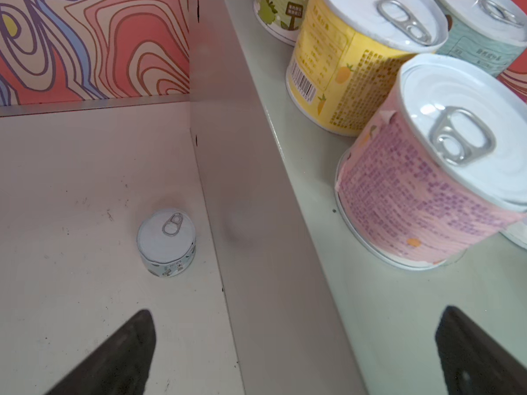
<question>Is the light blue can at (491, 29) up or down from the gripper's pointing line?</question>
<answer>Up</answer>
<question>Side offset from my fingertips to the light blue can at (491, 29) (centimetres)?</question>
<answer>Right by 12.1 centimeters</answer>
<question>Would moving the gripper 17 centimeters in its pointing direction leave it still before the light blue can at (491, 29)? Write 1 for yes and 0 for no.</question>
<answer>0</answer>
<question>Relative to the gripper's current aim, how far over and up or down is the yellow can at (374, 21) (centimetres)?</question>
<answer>Right by 4.1 centimeters / up by 8.0 centimeters</answer>
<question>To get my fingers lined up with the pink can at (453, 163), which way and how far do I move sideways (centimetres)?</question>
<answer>Right by 5.6 centimeters</answer>
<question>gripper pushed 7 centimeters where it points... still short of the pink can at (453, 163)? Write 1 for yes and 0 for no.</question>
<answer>0</answer>
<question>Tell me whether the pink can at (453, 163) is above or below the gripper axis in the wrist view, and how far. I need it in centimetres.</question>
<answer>Up by 4.1 centimeters</answer>
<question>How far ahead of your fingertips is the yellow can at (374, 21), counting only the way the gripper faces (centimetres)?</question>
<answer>9.4 centimeters</answer>
